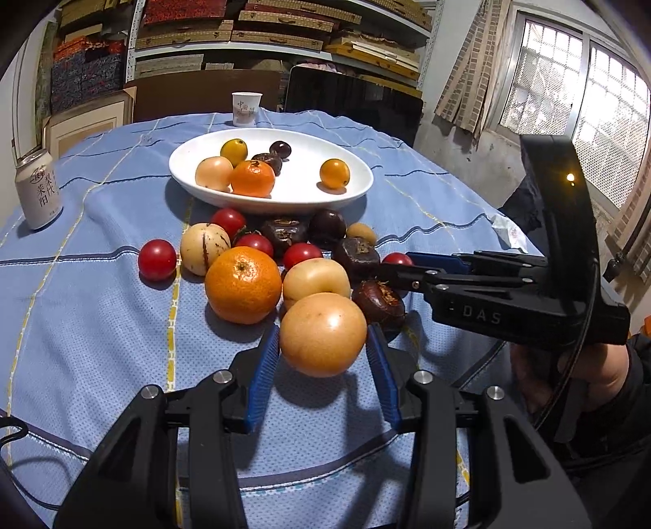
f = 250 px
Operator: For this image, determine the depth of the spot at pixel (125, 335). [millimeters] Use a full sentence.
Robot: In camera coordinates, the spot at pixel (125, 335) has a depth of 120 millimeters.
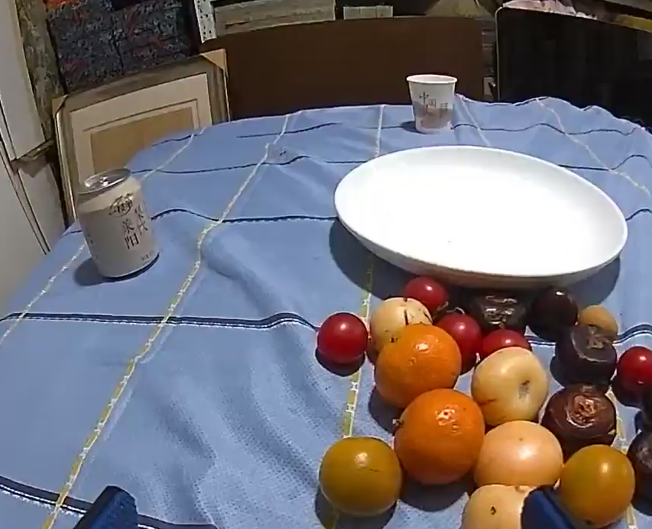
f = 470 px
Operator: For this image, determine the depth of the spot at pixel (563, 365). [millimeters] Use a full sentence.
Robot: In camera coordinates, the spot at pixel (563, 365) has a depth of 248 millimeters.
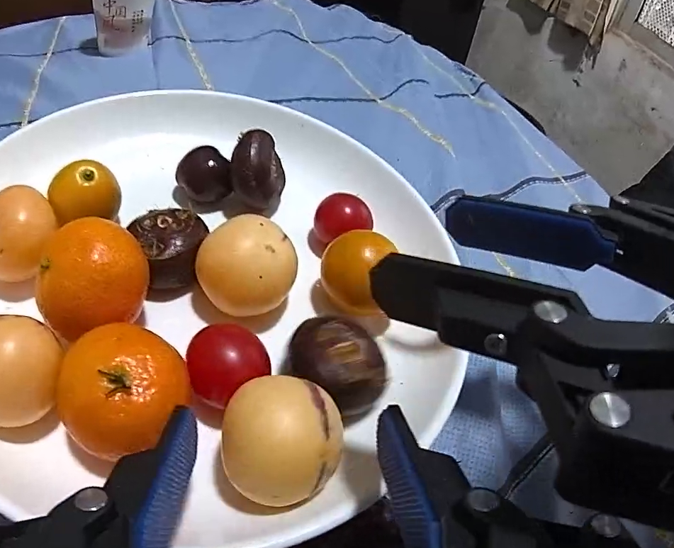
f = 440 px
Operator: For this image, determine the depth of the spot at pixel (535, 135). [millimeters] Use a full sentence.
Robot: In camera coordinates, the spot at pixel (535, 135) has a depth of 427 millimeters.
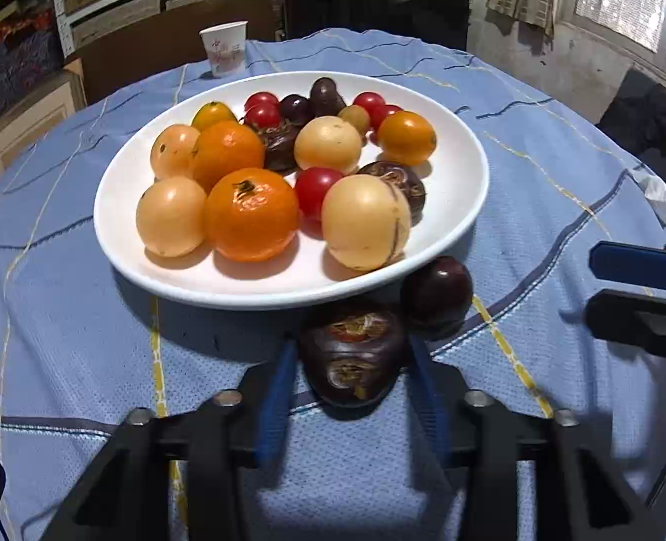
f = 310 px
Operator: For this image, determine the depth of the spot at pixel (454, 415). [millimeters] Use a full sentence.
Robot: In camera coordinates, the spot at pixel (454, 415) has a depth of 71 millimeters.
